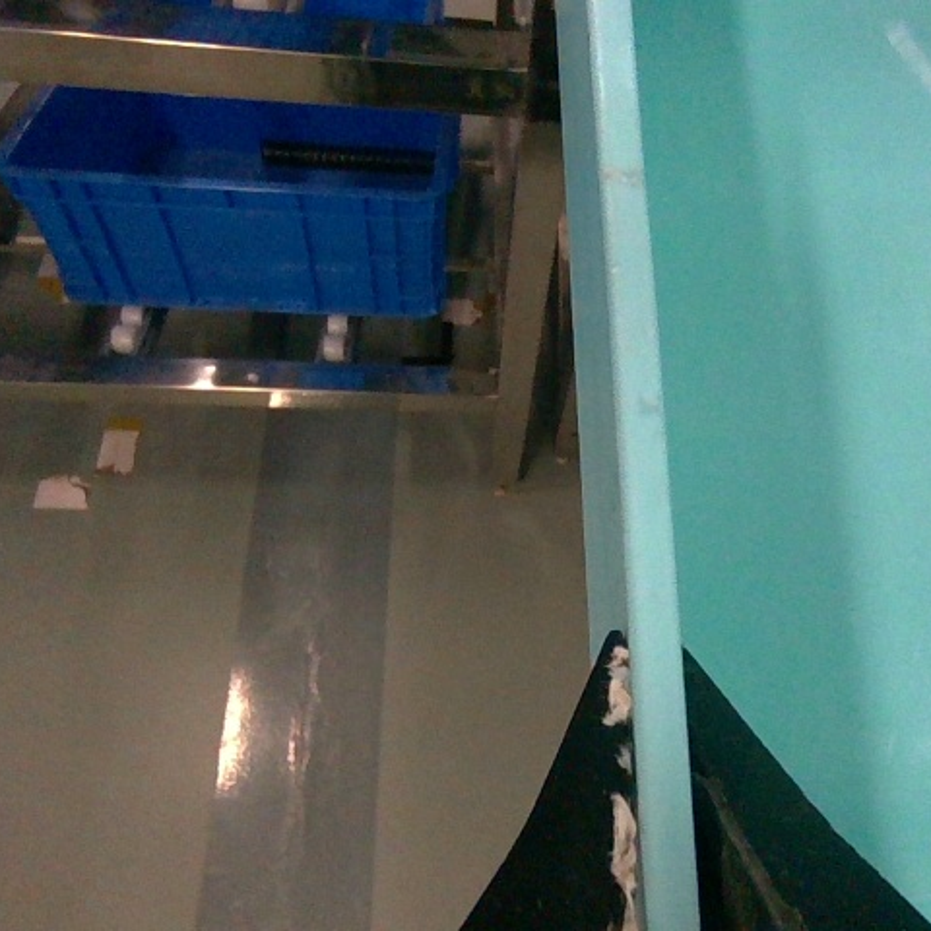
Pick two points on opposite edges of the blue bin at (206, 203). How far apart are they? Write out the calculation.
True span: about 40.3 cm
Endpoints: (12, 190), (445, 220)
Apparent span = sqrt((445 - 12)^2 + (220 - 190)^2) = 434 px
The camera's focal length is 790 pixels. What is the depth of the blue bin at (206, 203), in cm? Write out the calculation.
Depth = focal length * true span / apparent span = 790 * 40.3 / 434 = 73.4 cm
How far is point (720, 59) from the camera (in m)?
0.18
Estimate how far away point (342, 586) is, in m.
1.02
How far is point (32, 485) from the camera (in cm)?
101.3
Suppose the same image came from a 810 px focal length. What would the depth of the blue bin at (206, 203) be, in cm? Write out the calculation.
Depth = focal length * true span / apparent span = 810 * 40.3 / 434 = 75.2 cm
